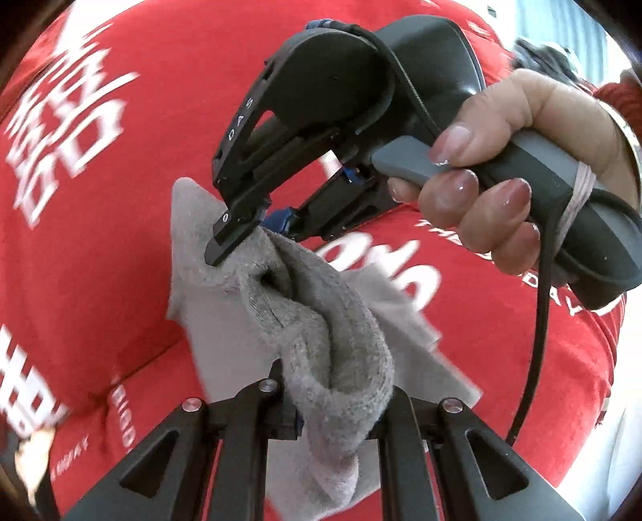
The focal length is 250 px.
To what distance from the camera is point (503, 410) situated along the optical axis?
0.185 m

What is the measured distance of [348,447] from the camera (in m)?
0.071

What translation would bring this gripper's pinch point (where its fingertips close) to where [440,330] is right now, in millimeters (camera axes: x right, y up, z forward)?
(140, -32, 130)

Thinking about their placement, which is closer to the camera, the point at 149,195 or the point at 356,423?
the point at 356,423

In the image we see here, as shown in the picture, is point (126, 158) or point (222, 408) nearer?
point (222, 408)

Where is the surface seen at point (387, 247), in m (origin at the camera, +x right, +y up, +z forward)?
(0.107, 0.043, 0.397)

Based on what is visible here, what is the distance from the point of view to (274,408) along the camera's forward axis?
0.252 ft

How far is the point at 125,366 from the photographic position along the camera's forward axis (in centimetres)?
32.1

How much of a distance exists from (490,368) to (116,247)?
1.717ft

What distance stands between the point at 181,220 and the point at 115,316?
0.951 feet

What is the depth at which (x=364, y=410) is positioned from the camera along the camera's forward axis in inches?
2.81

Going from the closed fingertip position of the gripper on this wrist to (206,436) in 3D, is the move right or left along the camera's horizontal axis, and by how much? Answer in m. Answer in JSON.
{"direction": "left", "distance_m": 0.039}

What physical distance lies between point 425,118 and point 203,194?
161 mm

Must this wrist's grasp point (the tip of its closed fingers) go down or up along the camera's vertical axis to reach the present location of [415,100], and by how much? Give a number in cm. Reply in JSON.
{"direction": "up", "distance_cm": 10.2}

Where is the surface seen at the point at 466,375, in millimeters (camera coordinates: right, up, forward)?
(157, -111, 218)

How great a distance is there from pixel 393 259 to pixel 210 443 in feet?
1.150

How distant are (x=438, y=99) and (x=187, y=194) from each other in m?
0.176

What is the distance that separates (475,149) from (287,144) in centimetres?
8.2

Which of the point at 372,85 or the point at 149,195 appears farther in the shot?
the point at 149,195

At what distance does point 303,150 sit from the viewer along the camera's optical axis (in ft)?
0.333

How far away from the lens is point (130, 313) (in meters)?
0.309

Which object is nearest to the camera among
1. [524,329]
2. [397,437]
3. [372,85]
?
[397,437]

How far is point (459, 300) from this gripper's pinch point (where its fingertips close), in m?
0.231

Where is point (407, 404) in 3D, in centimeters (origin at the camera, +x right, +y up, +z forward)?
(2.9, -4.5, 7.3)

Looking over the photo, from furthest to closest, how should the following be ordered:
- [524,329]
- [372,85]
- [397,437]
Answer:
1. [524,329]
2. [372,85]
3. [397,437]

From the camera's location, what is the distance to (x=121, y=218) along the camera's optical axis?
268 millimetres

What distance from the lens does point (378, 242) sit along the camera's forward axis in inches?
16.23
